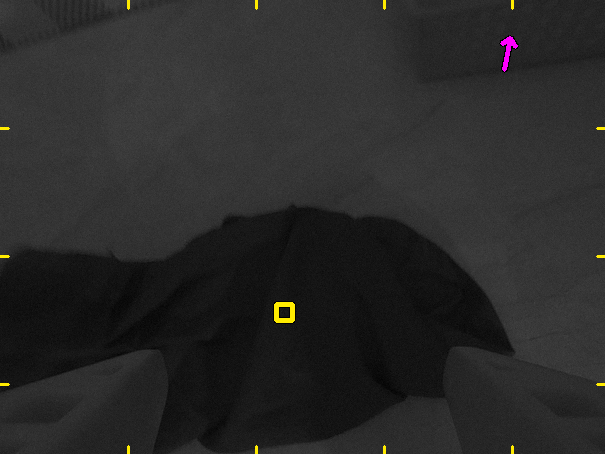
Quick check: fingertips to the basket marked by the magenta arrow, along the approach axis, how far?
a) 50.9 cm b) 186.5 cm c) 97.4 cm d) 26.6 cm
d
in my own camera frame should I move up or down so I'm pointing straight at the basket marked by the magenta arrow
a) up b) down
a
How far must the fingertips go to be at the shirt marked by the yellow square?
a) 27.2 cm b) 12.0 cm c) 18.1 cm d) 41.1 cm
c
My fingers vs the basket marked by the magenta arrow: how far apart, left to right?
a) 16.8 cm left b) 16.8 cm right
b
